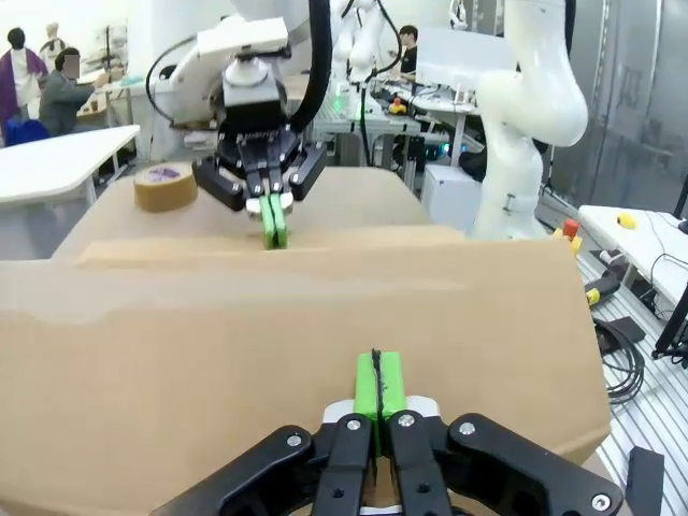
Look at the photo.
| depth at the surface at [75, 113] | 2.48 m |
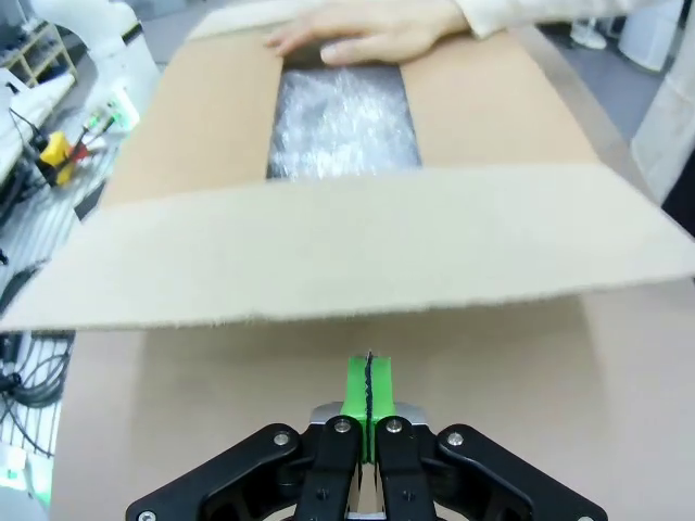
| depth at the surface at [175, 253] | 0.17 m |
